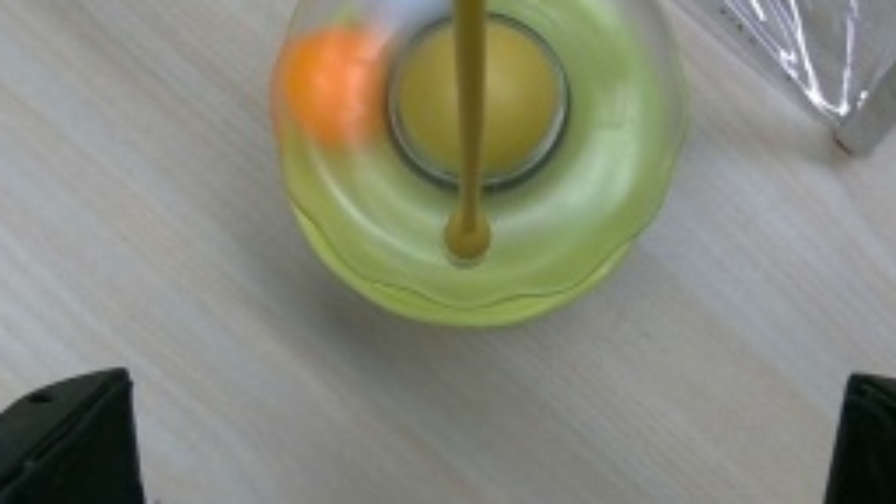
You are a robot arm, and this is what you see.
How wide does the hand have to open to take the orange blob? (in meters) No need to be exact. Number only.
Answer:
0.02
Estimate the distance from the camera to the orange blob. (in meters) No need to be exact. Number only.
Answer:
0.15
